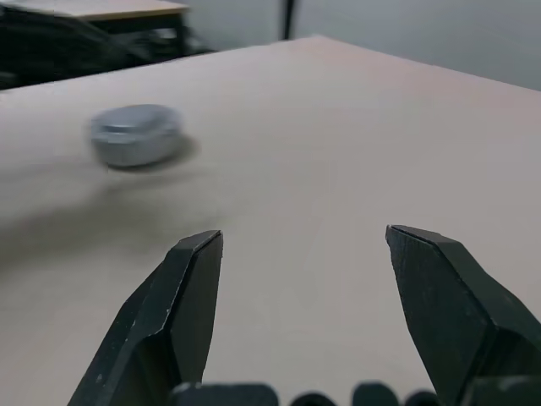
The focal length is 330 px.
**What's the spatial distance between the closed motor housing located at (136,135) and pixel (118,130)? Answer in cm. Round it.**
About 2 cm apart.

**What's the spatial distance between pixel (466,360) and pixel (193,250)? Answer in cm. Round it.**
About 6 cm apart.

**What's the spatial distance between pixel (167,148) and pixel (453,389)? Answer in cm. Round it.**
About 31 cm apart.

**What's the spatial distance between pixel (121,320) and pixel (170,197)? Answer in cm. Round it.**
About 22 cm apart.

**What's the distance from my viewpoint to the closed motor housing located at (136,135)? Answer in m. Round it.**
0.31 m from the camera.

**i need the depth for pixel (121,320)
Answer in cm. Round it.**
6 cm or so.

